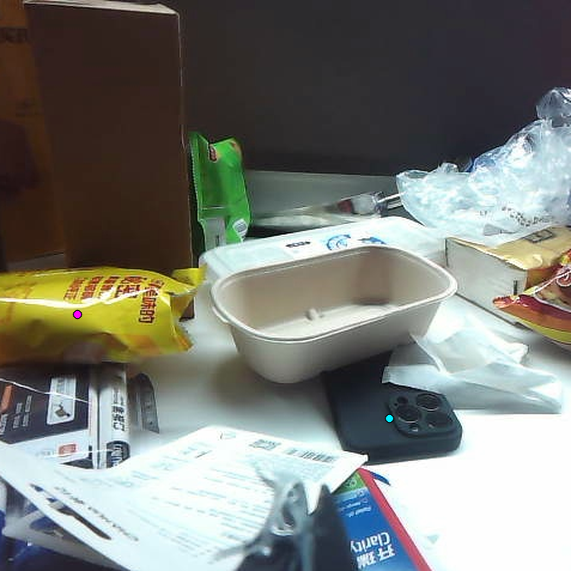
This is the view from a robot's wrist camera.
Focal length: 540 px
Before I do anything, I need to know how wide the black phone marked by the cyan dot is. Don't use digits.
Eight centimetres
